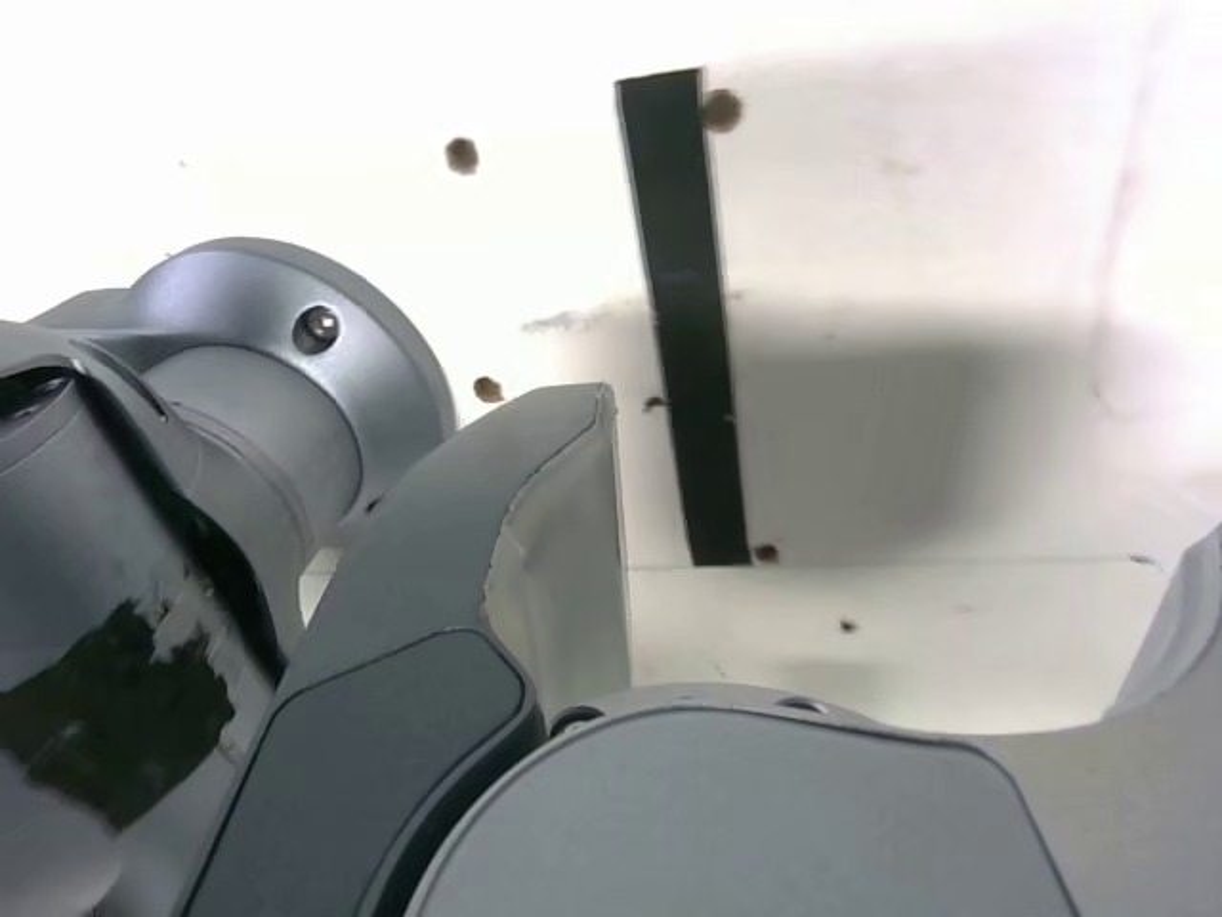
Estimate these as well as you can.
The physical width of the black strip at (659, 106) comes out to two centimetres.
In camera coordinates, the black strip at (659, 106) has a depth of seventeen centimetres.
